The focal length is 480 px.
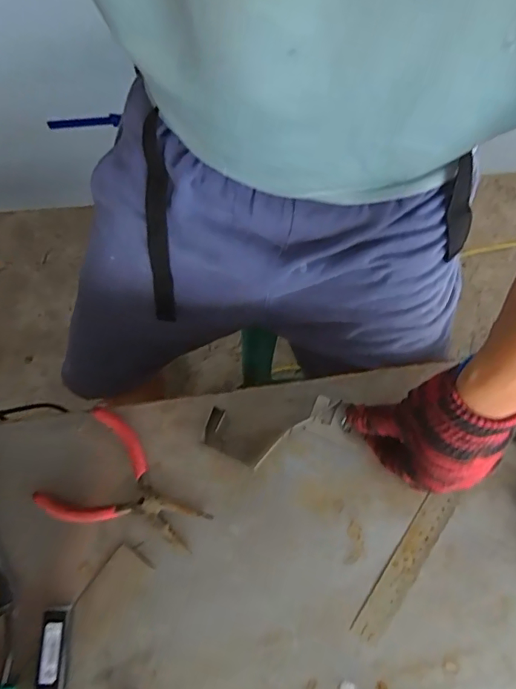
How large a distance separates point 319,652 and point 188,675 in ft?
0.358

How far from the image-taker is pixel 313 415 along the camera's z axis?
17.78 inches

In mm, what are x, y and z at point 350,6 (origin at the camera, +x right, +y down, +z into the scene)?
(44, -160, 234)

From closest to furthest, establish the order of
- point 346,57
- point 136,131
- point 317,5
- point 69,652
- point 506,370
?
1. point 317,5
2. point 346,57
3. point 506,370
4. point 69,652
5. point 136,131

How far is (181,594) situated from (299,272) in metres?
0.306

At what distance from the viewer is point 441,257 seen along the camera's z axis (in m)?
0.460

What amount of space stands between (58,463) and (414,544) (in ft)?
1.079

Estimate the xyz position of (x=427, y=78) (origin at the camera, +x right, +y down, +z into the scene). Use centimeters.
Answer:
(9.4, -14.8, 27.2)

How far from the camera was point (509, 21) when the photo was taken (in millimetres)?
236

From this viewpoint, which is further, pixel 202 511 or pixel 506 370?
pixel 202 511

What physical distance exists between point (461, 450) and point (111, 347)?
445 millimetres

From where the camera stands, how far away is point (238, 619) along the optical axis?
392 millimetres

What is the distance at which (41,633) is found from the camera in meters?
0.396

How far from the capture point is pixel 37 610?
400 millimetres

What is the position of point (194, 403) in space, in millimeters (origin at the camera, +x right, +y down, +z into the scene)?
(-61, 58, 464)

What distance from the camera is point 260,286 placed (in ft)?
1.611

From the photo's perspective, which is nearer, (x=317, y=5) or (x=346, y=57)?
(x=317, y=5)

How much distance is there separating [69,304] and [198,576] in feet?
3.709

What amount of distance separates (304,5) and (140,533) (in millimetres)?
396

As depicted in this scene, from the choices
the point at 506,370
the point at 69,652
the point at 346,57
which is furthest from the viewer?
the point at 69,652

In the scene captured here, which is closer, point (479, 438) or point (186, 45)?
point (186, 45)

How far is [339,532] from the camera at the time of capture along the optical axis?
1.364 feet

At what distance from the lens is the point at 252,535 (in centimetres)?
41.8
